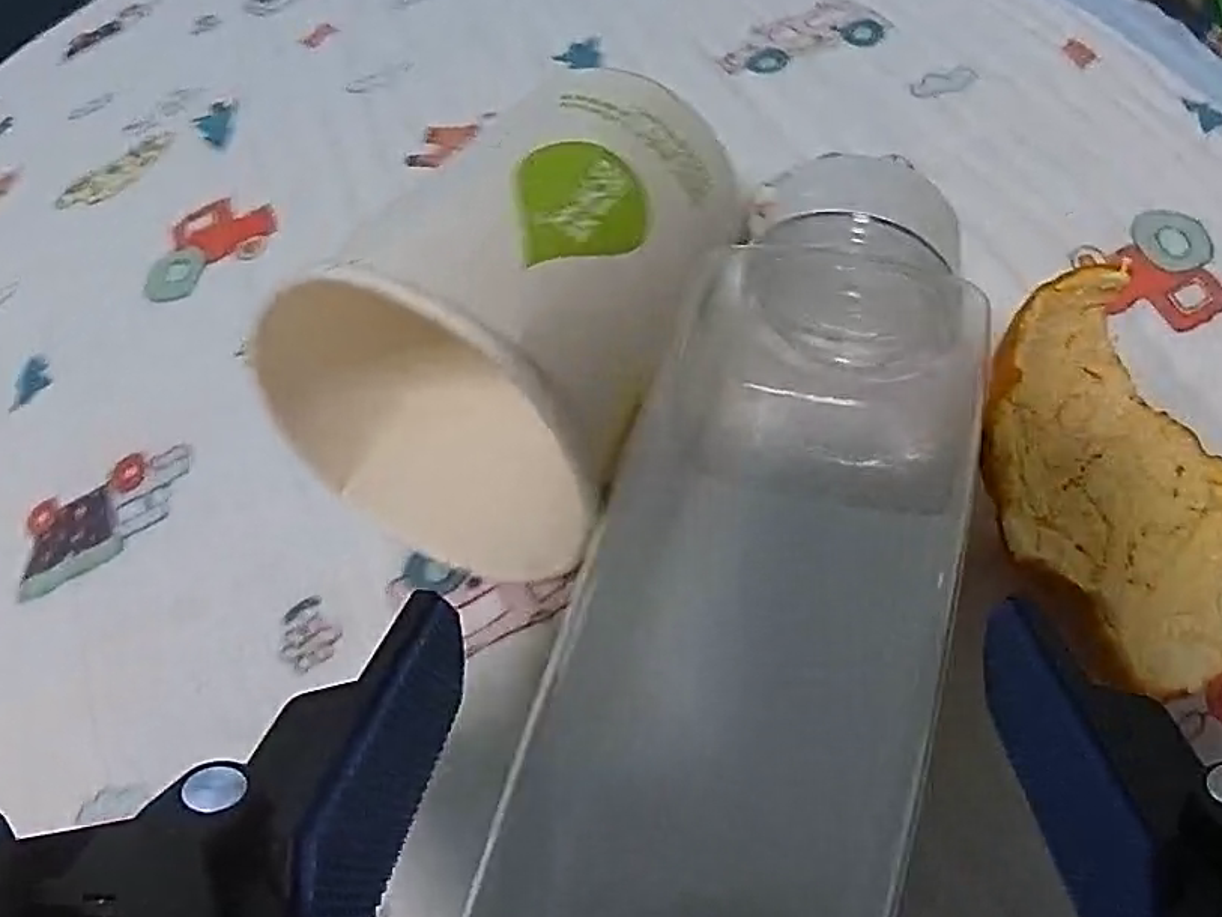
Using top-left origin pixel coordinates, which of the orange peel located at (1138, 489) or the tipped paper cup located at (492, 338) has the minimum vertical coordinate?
The tipped paper cup
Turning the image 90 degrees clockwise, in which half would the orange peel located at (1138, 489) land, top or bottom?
Bottom
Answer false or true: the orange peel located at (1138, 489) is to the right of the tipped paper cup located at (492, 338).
True
